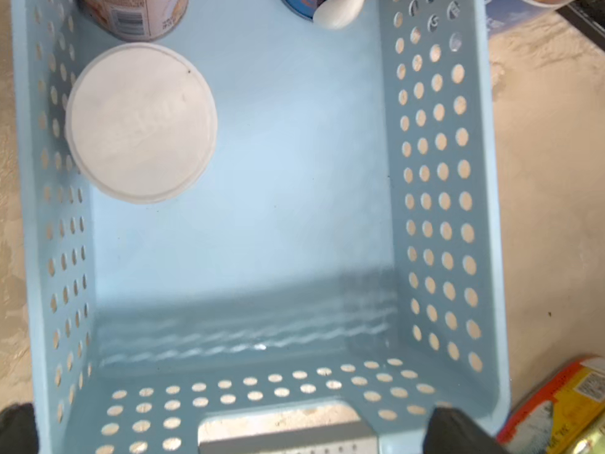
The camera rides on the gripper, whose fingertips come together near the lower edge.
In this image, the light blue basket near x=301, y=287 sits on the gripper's right.
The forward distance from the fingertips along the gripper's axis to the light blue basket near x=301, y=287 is 14.8 cm.
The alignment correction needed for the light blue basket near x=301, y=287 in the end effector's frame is 3.9 cm right and 8.0 cm down.
